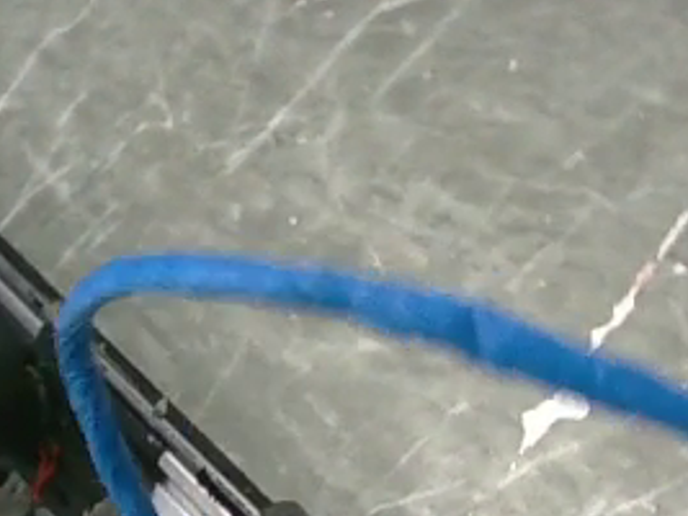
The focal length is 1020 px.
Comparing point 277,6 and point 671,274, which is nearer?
point 671,274

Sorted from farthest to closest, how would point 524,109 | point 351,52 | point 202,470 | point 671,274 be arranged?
point 202,470, point 351,52, point 524,109, point 671,274

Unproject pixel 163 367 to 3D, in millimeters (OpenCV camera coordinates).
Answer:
(-94, 57, 520)

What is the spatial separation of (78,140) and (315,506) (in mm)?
243

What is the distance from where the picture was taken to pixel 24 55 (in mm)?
585

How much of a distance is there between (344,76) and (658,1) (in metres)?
0.135

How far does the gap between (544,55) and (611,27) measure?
2.7 cm

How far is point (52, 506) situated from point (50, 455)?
0.032 metres

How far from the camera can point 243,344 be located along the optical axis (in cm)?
49.2

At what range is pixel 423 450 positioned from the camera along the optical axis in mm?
438

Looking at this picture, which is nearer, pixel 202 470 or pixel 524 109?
pixel 524 109

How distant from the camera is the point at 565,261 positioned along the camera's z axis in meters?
0.410

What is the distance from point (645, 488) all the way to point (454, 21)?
0.203 meters

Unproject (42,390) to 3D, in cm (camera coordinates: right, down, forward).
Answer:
(-16.6, 7.3, 54.3)

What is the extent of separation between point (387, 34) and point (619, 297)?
0.500 ft

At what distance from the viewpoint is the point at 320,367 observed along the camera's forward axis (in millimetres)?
468

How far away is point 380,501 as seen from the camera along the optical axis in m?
0.449

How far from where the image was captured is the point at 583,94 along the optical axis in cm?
41.0

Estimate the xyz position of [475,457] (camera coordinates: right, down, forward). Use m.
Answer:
(0.055, 0.084, 0.425)

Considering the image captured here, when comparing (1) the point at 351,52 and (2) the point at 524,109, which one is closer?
(2) the point at 524,109

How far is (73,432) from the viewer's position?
21.21 inches

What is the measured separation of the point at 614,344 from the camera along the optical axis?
0.398 metres

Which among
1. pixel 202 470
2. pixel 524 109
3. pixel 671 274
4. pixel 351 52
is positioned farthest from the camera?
pixel 202 470
